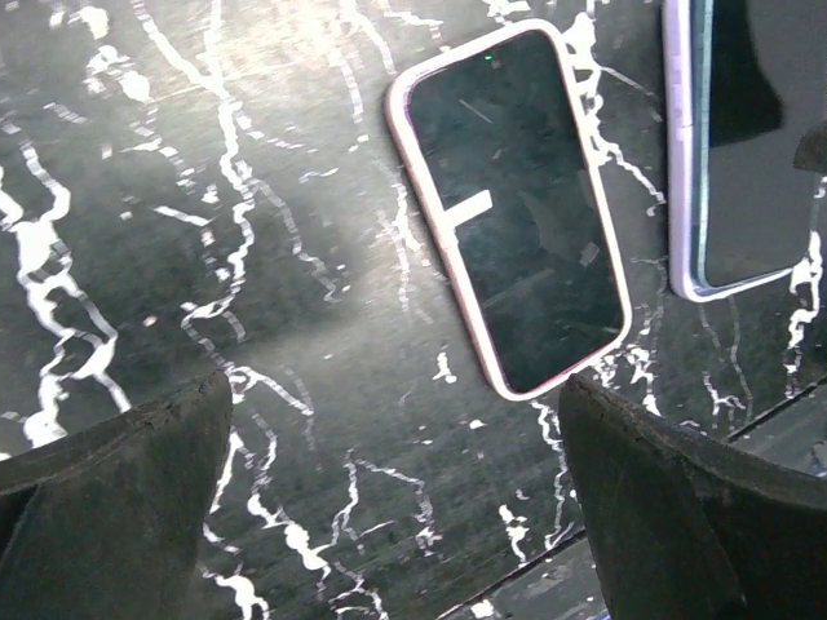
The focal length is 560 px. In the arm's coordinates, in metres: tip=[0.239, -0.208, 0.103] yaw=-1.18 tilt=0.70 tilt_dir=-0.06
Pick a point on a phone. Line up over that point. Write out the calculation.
Phone: at (482, 106)
Going straight down, the gripper lands at: (322, 308)
Error right in the picture ≈ 0.062 m
Error up in the picture ≈ 0.078 m
Picture right, in the arm's axes = (cos(yaw), sin(yaw)) = (cos(-1.18), sin(-1.18)) = (0.381, -0.925)
Picture up, in the arm's axes = (-sin(yaw), cos(yaw)) = (0.925, 0.381)
Move = error right * picture right + error up * picture up = 0.062 * (0.381, -0.925) + 0.078 * (0.925, 0.381) = (0.096, -0.028) m
New position = tip + move = (0.239, -0.208) + (0.096, -0.028) = (0.335, -0.236) m
Distance to move = sqrt(0.096^2 + (-0.028)^2) = 0.100 m
Lined up before the move (within 0.02 m)? 0.100 >= 0.02, so no
